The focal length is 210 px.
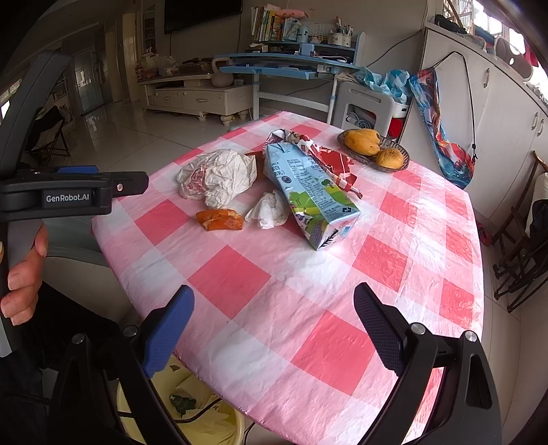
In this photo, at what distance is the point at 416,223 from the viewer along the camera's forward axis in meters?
0.246

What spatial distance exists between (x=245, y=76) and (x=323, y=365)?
1.801 meters

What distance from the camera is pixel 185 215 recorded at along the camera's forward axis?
231 mm

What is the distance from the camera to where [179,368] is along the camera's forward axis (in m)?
0.355

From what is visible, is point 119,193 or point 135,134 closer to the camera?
point 119,193

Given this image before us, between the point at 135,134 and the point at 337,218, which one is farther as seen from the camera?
the point at 135,134

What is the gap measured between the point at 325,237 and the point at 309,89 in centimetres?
145.7

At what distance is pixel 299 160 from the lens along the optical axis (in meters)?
0.233

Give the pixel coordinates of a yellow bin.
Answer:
[219,424]

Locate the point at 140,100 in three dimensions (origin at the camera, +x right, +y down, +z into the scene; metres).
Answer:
(-1.718, -1.678, 1.924)

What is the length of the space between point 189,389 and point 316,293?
47.1cm

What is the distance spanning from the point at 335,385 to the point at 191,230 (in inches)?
7.97

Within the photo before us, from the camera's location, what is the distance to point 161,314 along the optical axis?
0.077 metres

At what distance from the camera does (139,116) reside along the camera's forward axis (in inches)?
73.64

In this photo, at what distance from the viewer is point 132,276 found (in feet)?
0.562

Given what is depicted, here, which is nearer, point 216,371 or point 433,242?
point 216,371

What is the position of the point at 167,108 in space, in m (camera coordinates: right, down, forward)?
(-1.096, -1.252, 1.705)

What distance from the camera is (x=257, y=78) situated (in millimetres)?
1237
